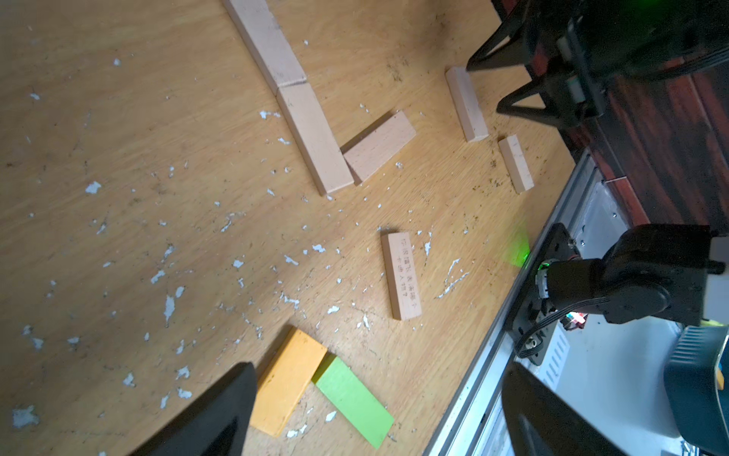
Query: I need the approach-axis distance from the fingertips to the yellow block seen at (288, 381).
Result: ~52 mm
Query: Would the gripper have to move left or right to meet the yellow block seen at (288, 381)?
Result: left
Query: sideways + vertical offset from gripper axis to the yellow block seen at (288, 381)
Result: left: 59 mm and down: 80 mm
